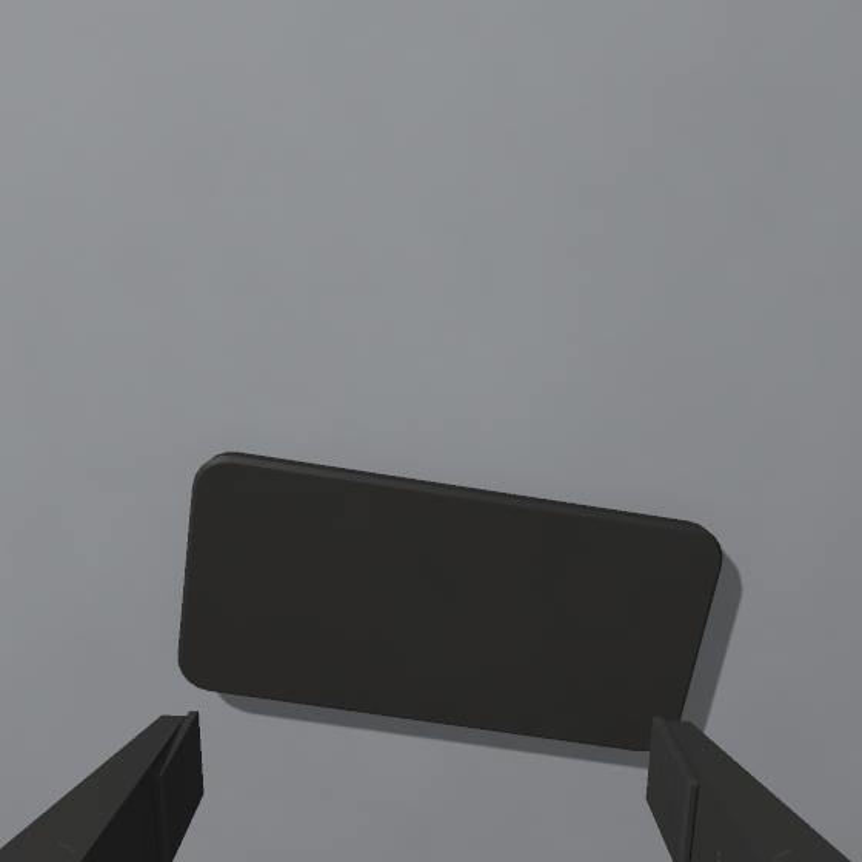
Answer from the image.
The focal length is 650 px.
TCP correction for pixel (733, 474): Right 0.09 meters and up 0.02 meters
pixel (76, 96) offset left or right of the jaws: Left 0.09 meters
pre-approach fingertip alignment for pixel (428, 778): Right 0.00 meters and down 0.08 meters
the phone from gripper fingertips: 0.09 meters
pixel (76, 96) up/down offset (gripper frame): Up 0.13 meters
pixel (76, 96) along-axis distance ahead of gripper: 0.09 meters
